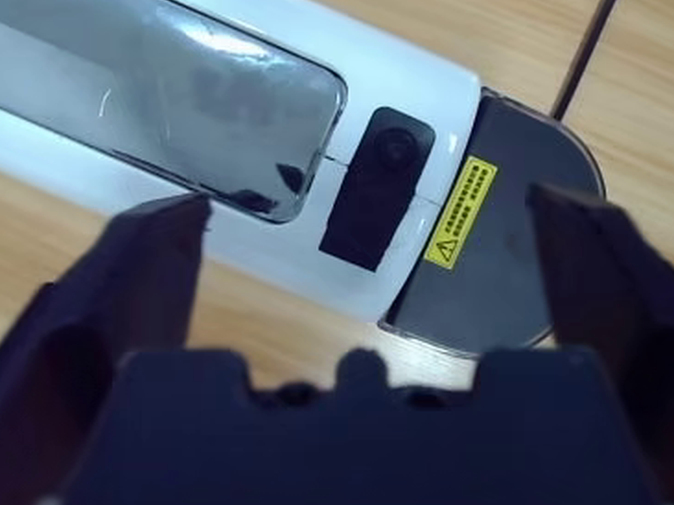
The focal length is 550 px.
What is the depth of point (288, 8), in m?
0.172
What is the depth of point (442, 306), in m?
0.220
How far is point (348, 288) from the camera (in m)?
0.174
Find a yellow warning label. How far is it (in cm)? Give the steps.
Pixel: (477, 176)
Endpoints: (436, 264), (484, 160)
Apparent size = sqrt((484 - 436)^2 + (264 - 160)^2) = 115 px
Real size: about 4.5 cm
Distance from the camera = focal length * real size / apparent size = 550 * 4.5 / 115 = 21.5 cm
